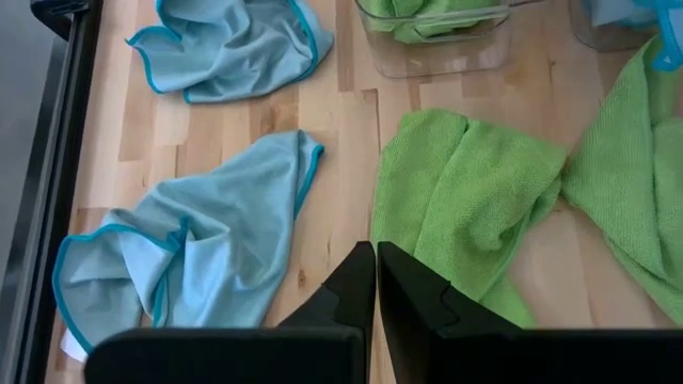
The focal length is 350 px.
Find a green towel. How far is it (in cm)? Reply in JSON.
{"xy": [467, 175], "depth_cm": 30.1}
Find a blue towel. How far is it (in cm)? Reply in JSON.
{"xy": [231, 48], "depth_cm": 37.0}
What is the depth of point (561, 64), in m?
0.351
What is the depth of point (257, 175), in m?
0.356
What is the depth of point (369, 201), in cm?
34.9
